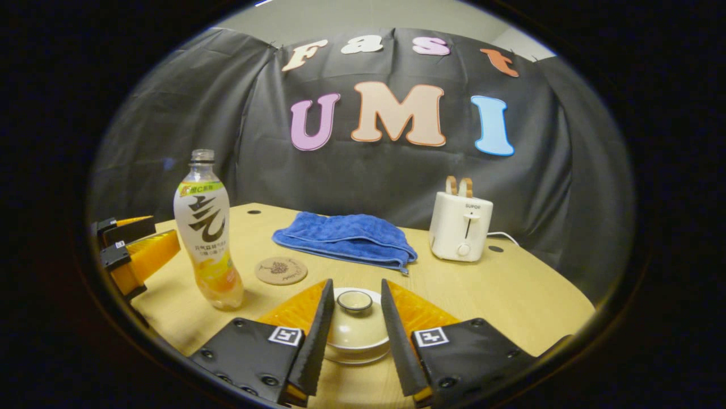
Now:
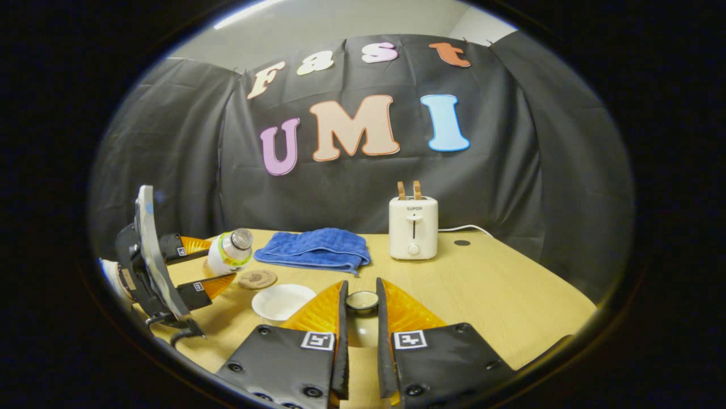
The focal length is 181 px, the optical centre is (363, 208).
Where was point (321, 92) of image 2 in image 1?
[367, 73]
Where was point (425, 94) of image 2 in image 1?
[475, 94]
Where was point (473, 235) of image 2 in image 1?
[503, 242]
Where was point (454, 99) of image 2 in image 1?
[503, 104]
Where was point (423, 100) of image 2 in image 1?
[473, 99]
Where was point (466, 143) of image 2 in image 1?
[511, 150]
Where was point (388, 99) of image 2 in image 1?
[439, 91]
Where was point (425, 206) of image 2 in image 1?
[483, 206]
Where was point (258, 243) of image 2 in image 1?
[278, 222]
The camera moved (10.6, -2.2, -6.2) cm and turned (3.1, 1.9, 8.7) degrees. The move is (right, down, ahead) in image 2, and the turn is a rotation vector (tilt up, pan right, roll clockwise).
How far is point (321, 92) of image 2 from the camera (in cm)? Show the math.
Match in image 1: (367, 73)
Lens distortion: too large to triangulate
Depth by eye ≈ 73.1 cm
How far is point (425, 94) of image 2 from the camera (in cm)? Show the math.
Match in image 1: (475, 94)
Lens distortion: too large to triangulate
Depth by eye ≈ 61.5 cm
